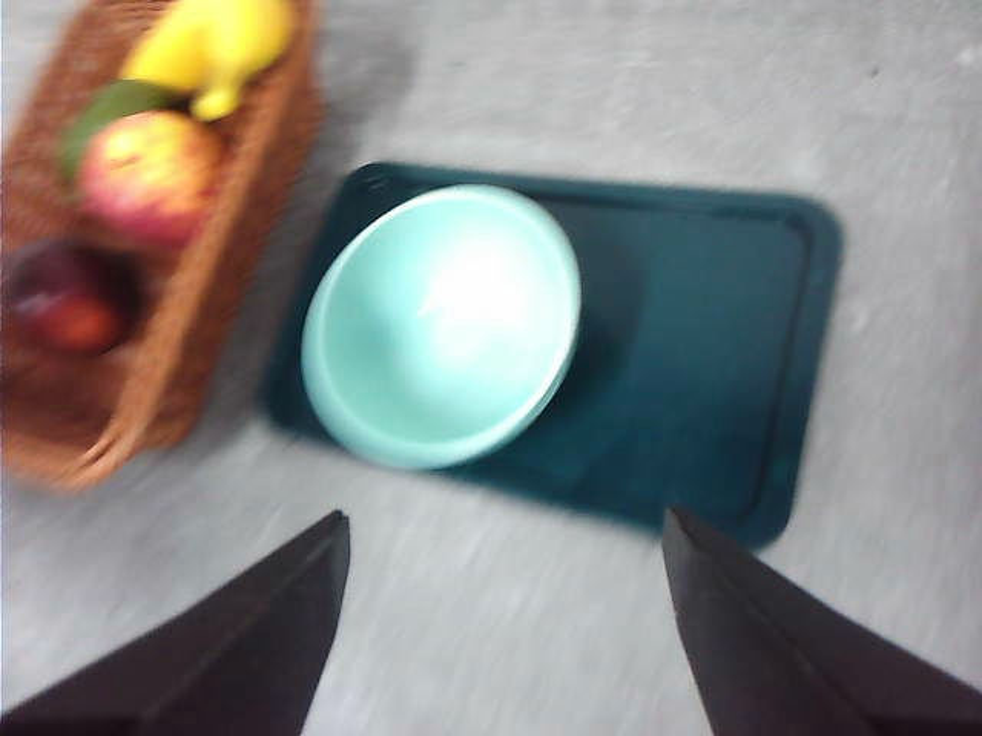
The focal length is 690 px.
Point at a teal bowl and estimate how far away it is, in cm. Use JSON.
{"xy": [445, 313], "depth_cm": 34.7}
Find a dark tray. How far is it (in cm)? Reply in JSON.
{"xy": [680, 407], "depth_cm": 30.4}
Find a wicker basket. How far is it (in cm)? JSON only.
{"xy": [80, 414], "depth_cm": 39.8}
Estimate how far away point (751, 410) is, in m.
0.29
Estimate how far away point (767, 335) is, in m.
0.30
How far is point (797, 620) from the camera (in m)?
0.08
